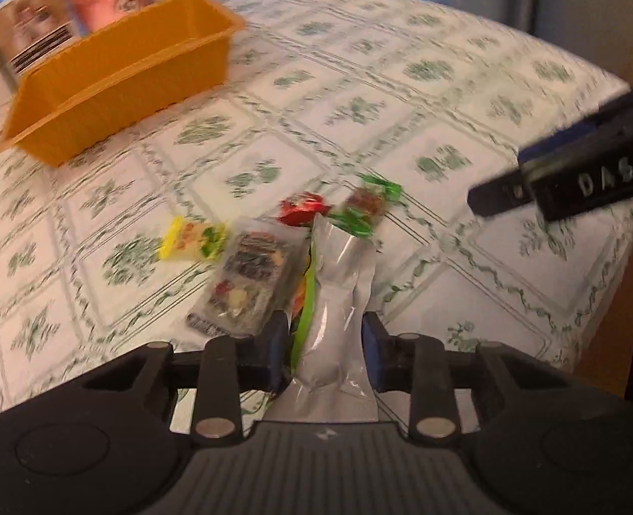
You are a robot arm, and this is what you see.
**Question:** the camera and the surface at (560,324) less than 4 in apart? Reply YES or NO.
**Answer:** NO

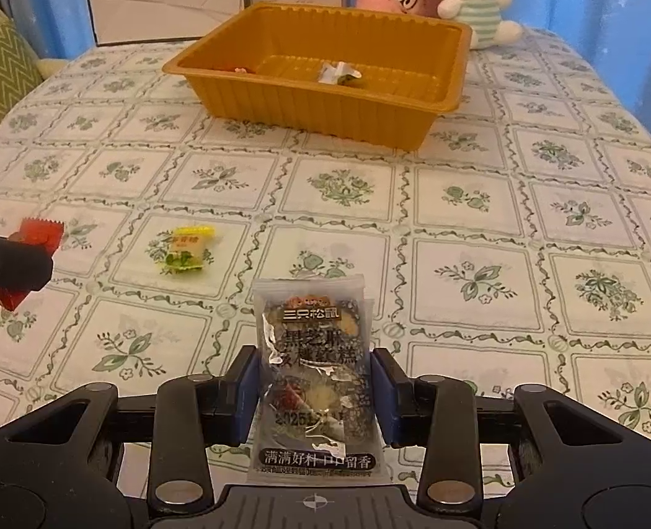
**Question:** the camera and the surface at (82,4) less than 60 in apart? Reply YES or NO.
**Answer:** YES

